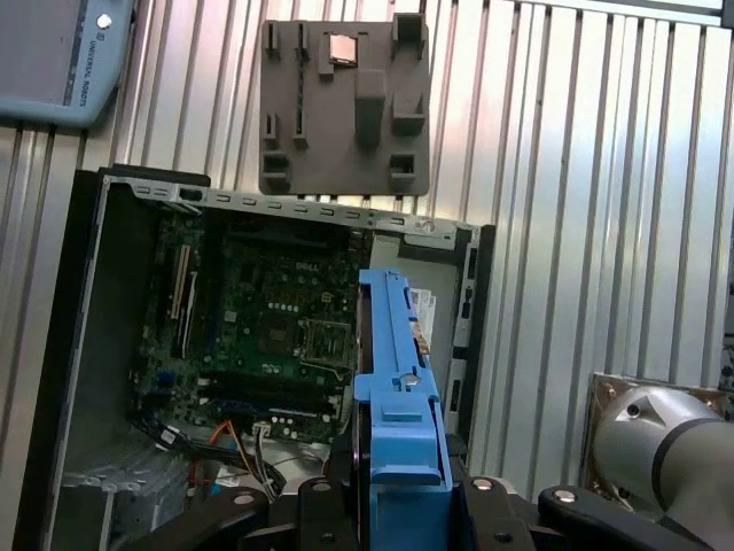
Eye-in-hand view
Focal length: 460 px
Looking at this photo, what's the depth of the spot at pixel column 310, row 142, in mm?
554 mm

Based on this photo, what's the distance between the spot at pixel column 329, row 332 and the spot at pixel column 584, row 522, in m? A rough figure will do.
0.43 m

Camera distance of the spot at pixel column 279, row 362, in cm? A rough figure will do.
53 cm

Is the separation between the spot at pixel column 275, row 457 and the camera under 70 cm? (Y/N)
Y

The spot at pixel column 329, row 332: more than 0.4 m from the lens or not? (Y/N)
Y

